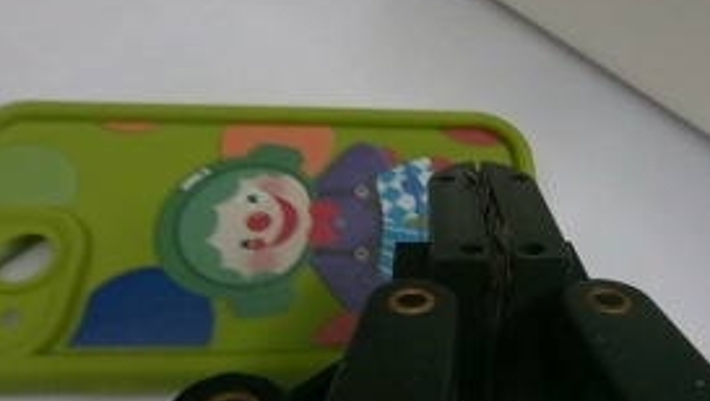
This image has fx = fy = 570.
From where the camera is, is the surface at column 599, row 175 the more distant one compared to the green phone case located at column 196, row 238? yes
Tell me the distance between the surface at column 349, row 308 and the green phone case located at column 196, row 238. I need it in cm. 4 cm
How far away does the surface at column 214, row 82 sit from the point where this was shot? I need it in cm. 18 cm
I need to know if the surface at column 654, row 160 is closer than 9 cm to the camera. no
